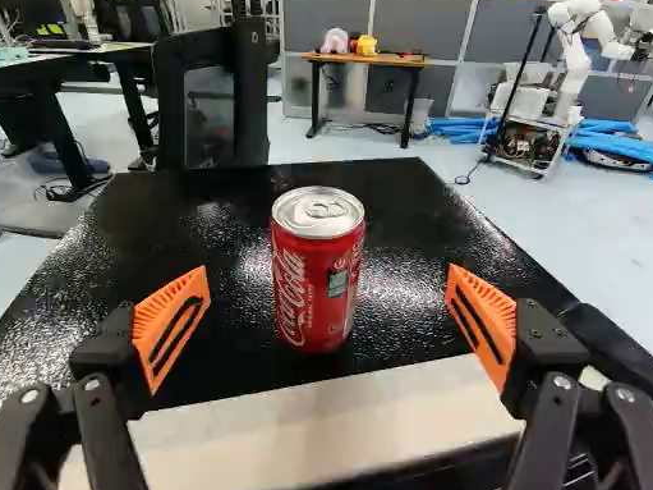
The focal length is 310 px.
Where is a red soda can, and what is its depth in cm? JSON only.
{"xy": [318, 279], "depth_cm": 17.6}
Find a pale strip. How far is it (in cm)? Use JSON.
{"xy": [286, 433], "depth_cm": 17.3}
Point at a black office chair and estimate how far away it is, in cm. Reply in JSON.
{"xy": [215, 68], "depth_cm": 57.0}
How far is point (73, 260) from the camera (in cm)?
28.3
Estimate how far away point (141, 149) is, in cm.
228.1
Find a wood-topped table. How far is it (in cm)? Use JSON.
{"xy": [363, 56], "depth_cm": 253.8}
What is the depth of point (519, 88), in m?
2.228
